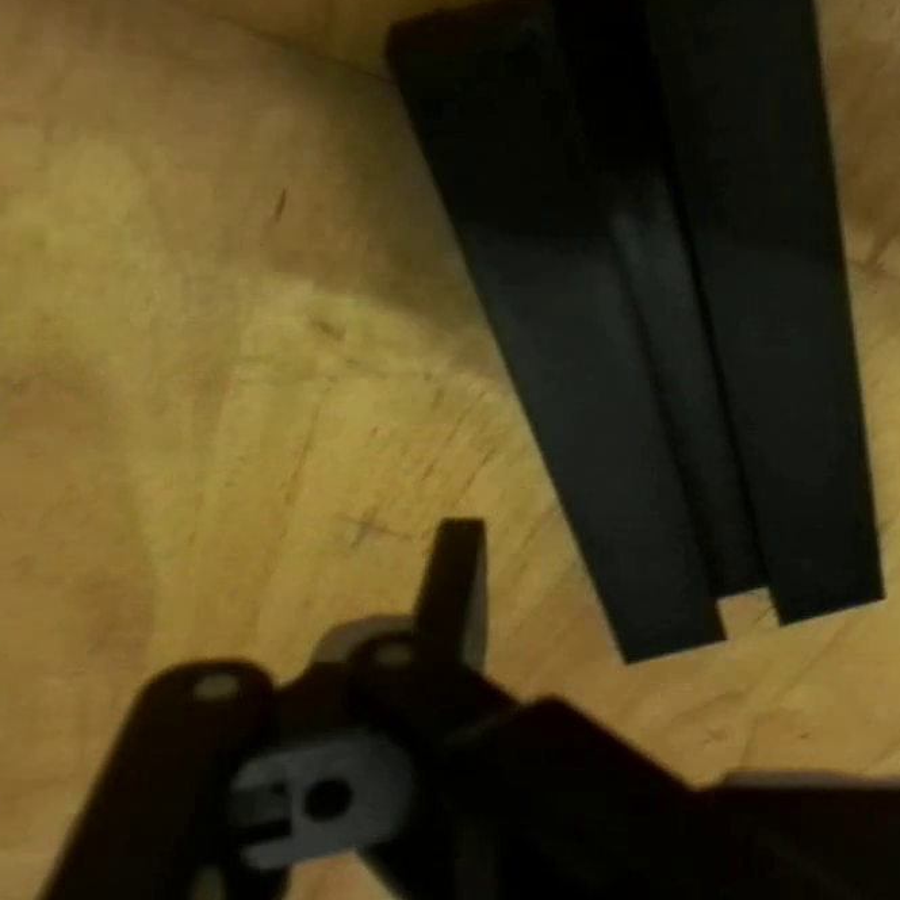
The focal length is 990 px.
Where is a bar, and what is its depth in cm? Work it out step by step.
Location: (563, 332)
Endpoints: (499, 348), (842, 251)
Apparent span = √((842 − 499)² + (348 − 251)²) = 356 px
Physical span ≈ 6.3 cm
Distance from the camera = focal length × physical span ÷ apparent span = 990 × 6.3 ÷ 356 = 17.5 cm
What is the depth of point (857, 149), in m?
0.179
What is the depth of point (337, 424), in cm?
20.4
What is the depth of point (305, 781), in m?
0.111
